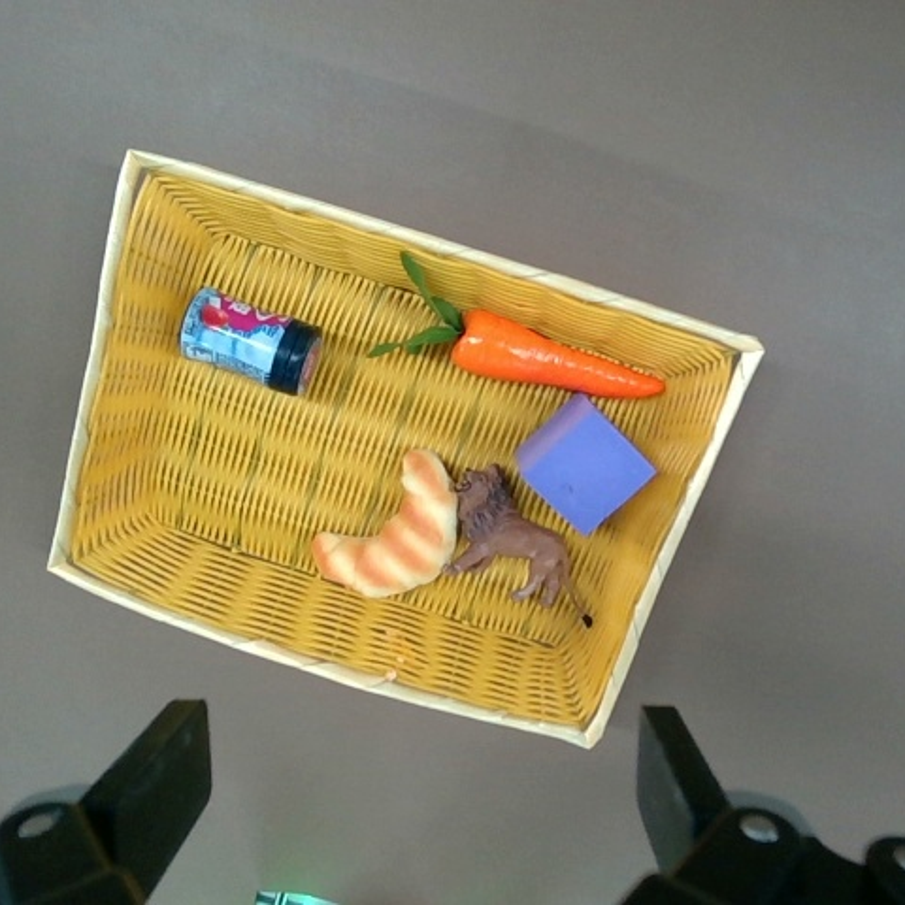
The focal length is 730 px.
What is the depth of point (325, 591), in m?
0.53
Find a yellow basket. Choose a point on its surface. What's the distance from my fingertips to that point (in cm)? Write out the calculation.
Where the fingertips would meet: pixel (431, 721), depth ~ 16.4 cm
Yellow basket: pixel (204, 479), depth ~ 52.4 cm
Forward = object depth - fingertip depth = 52.4 - 16.4 = 36.0 cm
Right of the fingertips ~ -18.7 cm
Down from the fingertips ~ -4.2 cm
Distance = sqrt(forward**2 + right**2 + down**2) = sqrt(36.0**2 + (-18.7)**2 + (-4.2)**2) = 40.8 cm
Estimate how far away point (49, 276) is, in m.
0.50
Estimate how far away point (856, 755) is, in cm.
55.5
